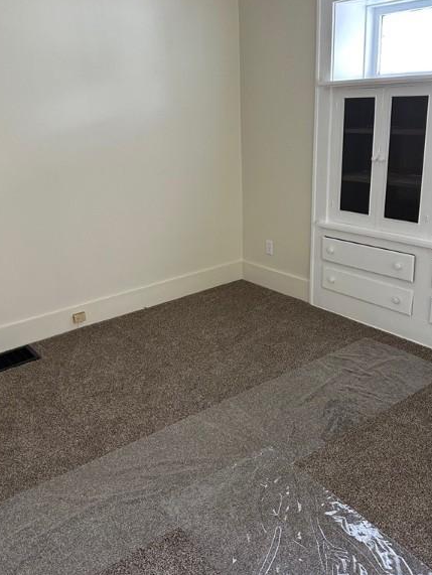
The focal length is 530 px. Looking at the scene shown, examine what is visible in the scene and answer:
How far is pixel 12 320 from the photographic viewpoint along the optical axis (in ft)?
11.1

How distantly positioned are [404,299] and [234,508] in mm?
1816

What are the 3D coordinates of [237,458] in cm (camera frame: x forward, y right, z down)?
(237, 9, 75)

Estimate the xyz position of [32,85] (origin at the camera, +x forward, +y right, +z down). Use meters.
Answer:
(3.11, -1.09, -1.21)

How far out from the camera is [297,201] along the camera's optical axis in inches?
152

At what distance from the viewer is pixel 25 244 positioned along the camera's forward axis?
3.32 meters

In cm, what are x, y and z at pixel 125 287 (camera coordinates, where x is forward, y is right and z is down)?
(386, -66, 0)

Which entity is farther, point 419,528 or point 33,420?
point 33,420

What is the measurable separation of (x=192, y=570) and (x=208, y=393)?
111 cm

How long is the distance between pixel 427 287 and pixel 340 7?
5.91 ft

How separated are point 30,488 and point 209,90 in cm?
292

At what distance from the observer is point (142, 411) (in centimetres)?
274

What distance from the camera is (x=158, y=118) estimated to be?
368 cm

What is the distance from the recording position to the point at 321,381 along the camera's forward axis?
116 inches

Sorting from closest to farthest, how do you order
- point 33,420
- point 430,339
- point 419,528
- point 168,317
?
point 419,528
point 33,420
point 430,339
point 168,317

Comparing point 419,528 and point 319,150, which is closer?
point 419,528

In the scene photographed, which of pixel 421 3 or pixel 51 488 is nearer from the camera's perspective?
pixel 51 488

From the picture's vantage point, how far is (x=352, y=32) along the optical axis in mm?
3290

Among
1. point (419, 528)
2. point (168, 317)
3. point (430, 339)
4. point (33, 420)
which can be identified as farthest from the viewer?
point (168, 317)

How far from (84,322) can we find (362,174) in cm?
212

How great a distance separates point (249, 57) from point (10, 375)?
275 cm

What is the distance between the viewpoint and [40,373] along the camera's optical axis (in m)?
3.13

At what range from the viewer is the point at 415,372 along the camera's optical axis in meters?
3.00
